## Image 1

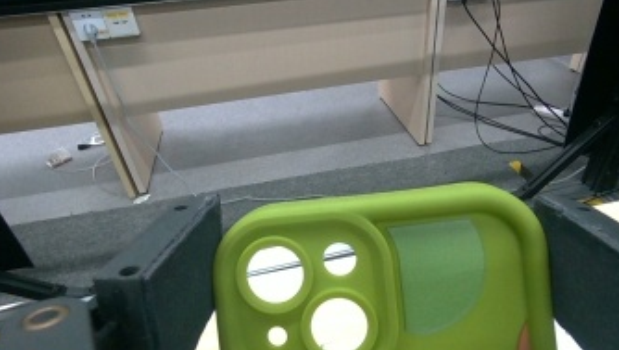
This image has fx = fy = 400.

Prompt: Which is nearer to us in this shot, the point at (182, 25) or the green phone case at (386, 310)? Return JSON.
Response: {"result": "green phone case at (386, 310)"}

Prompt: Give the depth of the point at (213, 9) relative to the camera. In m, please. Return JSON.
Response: {"result_m": 1.36}

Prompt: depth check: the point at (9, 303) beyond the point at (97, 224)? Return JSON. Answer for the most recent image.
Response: {"result": false}

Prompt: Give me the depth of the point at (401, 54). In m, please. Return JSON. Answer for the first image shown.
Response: {"result_m": 1.53}

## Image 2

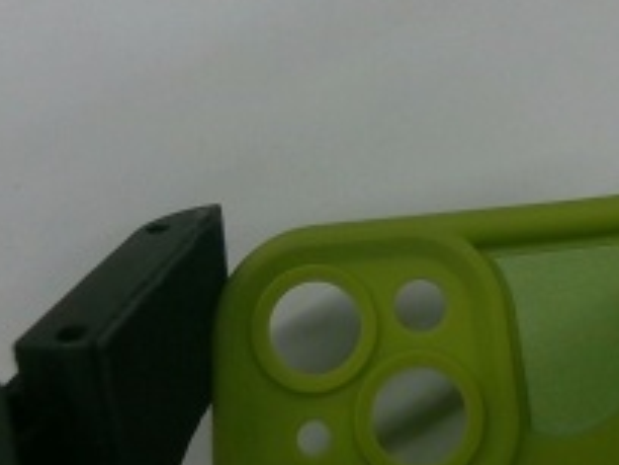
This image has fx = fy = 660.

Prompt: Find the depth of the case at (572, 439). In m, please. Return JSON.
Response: {"result_m": 0.08}

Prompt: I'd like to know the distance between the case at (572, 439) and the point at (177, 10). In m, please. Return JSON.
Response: {"result_m": 0.13}

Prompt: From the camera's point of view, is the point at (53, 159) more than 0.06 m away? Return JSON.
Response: {"result": true}

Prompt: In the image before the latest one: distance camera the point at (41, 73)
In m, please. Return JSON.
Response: {"result_m": 1.36}

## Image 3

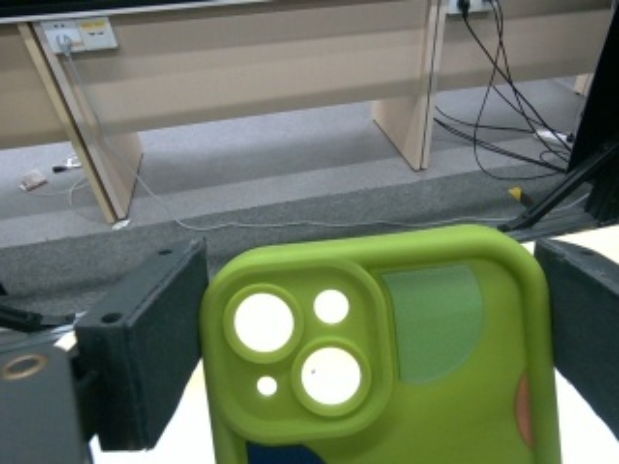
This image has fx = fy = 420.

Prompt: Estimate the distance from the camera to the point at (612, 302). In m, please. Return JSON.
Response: {"result_m": 0.07}

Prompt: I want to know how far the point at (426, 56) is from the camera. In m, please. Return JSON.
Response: {"result_m": 1.45}

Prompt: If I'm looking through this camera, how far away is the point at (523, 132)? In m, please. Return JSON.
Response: {"result_m": 1.88}

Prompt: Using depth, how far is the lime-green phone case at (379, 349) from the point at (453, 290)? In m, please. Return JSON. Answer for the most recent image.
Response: {"result_m": 0.02}

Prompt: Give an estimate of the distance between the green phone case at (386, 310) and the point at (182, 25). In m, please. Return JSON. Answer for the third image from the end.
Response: {"result_m": 1.45}

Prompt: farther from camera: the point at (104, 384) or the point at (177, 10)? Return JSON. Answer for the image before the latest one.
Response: {"result": "point at (177, 10)"}

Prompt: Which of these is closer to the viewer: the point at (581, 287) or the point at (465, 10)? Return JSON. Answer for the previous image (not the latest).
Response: {"result": "point at (581, 287)"}

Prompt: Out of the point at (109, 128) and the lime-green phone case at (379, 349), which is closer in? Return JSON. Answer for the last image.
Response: {"result": "lime-green phone case at (379, 349)"}

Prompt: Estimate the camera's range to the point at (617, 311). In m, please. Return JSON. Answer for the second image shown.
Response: {"result_m": 0.08}

